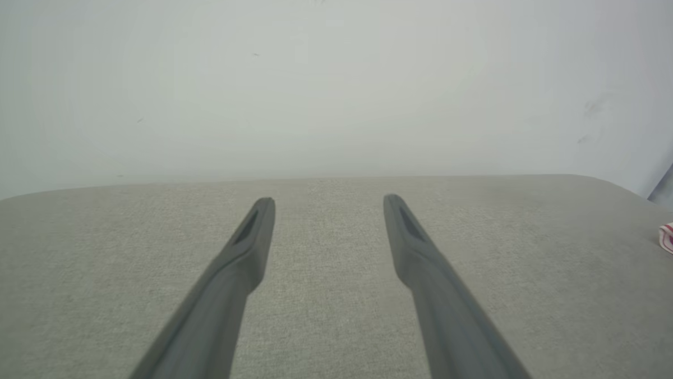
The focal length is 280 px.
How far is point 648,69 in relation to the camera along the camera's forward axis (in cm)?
63.7

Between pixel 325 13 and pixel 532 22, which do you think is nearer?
pixel 325 13

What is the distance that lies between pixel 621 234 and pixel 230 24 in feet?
2.159

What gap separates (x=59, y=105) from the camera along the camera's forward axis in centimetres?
46.4

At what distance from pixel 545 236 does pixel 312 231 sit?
0.287m

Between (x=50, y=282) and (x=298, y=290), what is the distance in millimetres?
217

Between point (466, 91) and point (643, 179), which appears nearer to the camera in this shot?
point (466, 91)

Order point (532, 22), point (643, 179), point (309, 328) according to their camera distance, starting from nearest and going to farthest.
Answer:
point (309, 328), point (532, 22), point (643, 179)

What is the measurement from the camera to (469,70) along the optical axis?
55.5 centimetres

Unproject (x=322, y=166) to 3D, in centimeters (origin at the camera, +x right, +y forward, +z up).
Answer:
(-3.0, 61.0, 5.1)

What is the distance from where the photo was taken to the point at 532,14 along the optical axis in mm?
518

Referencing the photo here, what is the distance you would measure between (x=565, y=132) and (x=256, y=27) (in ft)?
2.546

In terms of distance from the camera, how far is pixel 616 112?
27.11 inches

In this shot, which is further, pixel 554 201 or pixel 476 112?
pixel 476 112

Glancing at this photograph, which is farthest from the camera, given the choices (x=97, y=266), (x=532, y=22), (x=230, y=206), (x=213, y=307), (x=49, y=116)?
(x=532, y=22)

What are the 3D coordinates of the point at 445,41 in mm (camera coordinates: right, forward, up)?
(209, 518, 285)

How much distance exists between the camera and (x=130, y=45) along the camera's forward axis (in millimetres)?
437

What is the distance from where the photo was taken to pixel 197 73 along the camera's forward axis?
1.557ft

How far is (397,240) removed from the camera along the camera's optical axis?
3.44 inches

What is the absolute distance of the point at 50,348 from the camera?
187 mm

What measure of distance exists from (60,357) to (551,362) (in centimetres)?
35.6

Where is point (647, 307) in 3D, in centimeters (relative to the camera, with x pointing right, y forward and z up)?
(30.8, 25.1, -11.8)

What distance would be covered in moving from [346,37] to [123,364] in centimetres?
51.7
